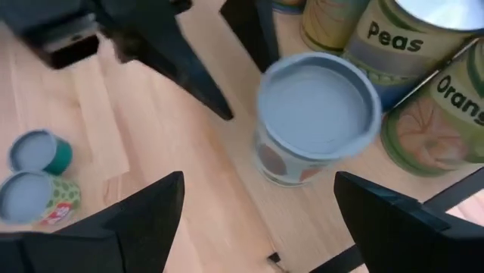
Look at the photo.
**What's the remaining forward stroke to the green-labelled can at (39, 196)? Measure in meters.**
Still 0.148 m.

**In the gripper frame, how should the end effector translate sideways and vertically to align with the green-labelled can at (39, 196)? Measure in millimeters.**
Go 246 mm to the left and 108 mm down.

